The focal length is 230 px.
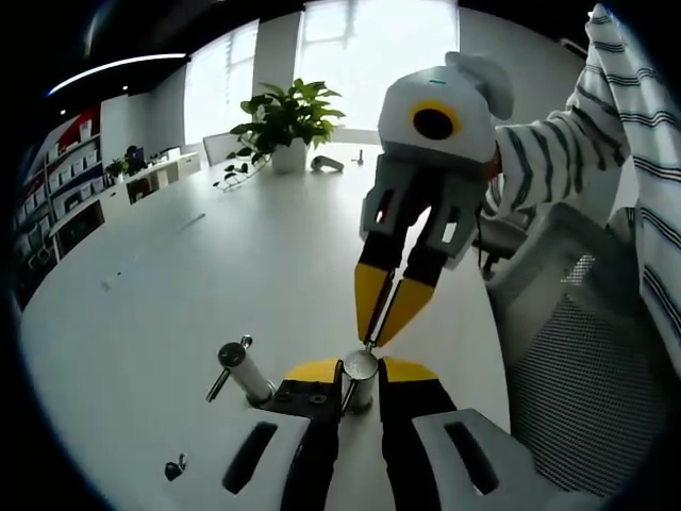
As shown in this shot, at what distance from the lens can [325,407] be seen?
0.217 ft

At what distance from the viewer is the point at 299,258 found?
0.309 metres

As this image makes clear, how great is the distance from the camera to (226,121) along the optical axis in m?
2.420

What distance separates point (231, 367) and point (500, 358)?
23.6cm

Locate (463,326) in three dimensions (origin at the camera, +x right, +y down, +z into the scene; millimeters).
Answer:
(117, 72, 219)

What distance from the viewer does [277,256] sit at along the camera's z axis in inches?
12.18

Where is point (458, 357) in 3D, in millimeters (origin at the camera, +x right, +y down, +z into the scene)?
(98, 93, 187)

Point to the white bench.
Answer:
[161, 320]

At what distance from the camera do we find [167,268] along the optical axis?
262 millimetres

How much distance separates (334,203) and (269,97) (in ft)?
1.638

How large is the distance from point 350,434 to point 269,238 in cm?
30.7

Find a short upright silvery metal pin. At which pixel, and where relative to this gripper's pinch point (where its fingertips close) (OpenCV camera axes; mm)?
(361, 397), offset (0, 32, 13)

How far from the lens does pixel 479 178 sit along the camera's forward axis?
0.131m

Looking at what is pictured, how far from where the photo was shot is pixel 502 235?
1.114 m

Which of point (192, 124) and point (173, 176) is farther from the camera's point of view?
point (192, 124)

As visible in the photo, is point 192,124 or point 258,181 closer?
point 258,181

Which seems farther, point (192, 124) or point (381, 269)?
point (192, 124)

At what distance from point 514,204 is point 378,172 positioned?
0.509ft

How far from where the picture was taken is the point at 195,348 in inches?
6.65
